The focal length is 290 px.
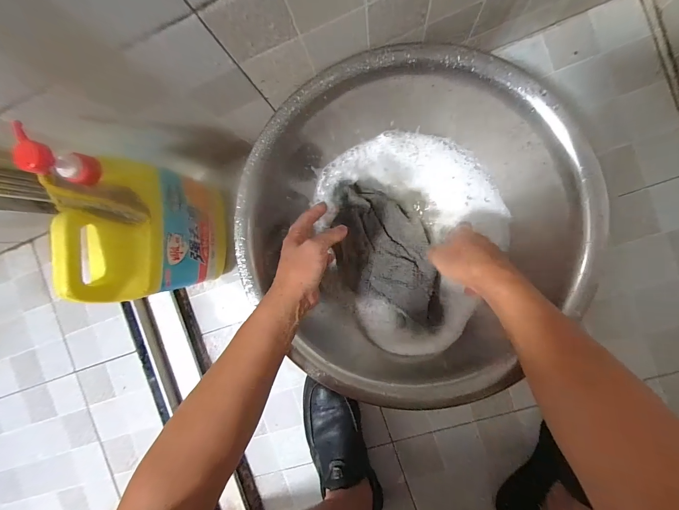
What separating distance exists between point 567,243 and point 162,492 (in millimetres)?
523

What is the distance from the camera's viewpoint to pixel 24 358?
60.2 centimetres

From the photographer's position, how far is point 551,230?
1.322 feet

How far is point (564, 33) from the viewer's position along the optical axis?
0.468 meters

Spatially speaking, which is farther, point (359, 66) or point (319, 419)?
point (319, 419)

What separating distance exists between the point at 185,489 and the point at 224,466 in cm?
3.7

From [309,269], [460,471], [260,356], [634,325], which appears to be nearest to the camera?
[260,356]

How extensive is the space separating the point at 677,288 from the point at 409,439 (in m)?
0.488

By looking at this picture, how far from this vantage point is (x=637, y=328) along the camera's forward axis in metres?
0.467

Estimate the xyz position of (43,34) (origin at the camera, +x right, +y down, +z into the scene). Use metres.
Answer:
(-0.277, -0.206, 0.272)

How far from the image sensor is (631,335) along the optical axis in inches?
18.56

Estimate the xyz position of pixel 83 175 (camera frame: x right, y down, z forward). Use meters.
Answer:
(-0.272, -0.085, 0.309)

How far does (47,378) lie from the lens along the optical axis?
59.7 centimetres

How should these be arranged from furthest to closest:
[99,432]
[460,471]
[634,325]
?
[99,432] > [460,471] > [634,325]

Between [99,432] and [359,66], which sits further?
[99,432]

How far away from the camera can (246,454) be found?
22.33 inches

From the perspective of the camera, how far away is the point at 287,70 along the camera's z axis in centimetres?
35.9

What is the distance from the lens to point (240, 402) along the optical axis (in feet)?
0.993

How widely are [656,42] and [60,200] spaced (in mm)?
838

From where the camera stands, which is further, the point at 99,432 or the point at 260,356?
the point at 99,432

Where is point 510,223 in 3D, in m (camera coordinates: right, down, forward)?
(0.276, -0.051, 0.469)

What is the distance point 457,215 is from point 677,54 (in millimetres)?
392

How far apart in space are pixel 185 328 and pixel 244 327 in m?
0.303
